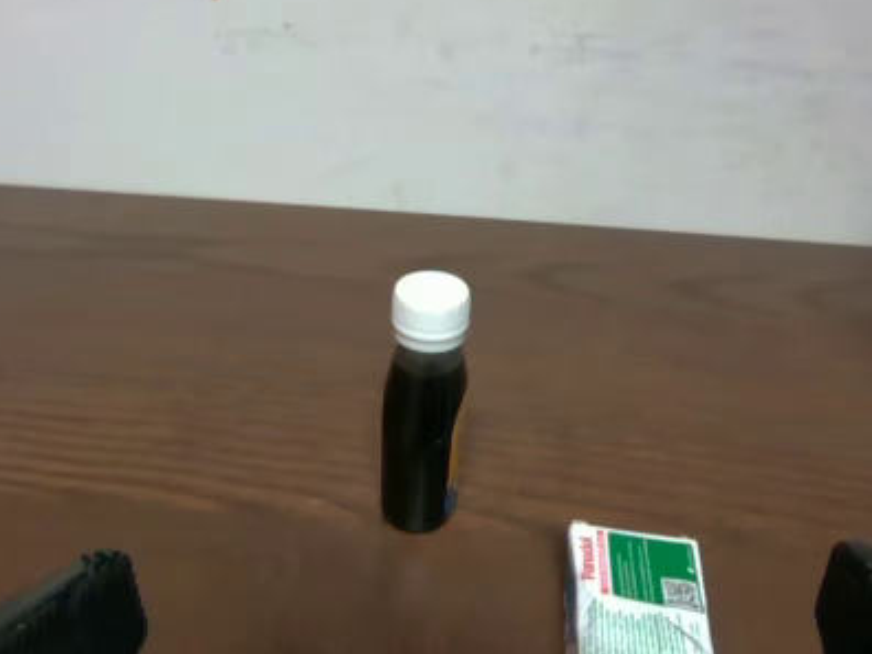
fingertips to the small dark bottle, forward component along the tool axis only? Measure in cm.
Looks like 17.1cm.

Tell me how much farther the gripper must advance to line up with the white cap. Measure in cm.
Approx. 17.8cm.

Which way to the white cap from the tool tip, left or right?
That's left.

